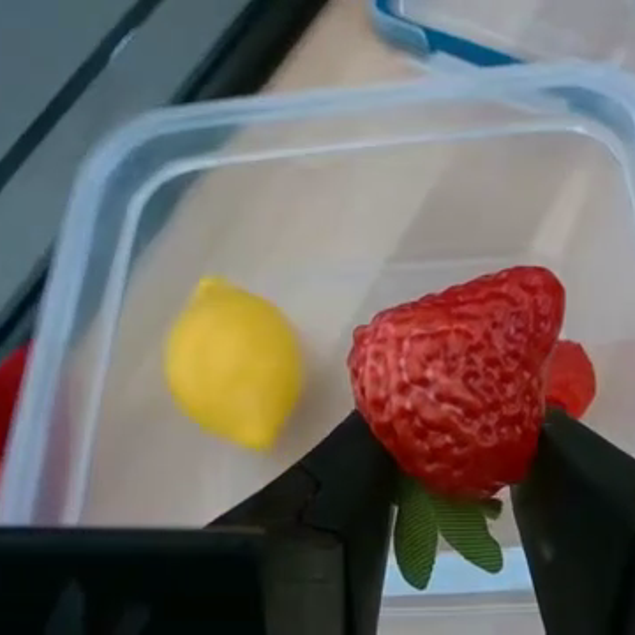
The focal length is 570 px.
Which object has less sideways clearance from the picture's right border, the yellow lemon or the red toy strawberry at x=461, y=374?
The red toy strawberry
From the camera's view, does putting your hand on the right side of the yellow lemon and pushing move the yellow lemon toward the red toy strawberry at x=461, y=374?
No
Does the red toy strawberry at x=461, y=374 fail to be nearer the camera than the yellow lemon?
No
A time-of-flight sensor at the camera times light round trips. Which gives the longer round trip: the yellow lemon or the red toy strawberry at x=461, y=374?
The yellow lemon
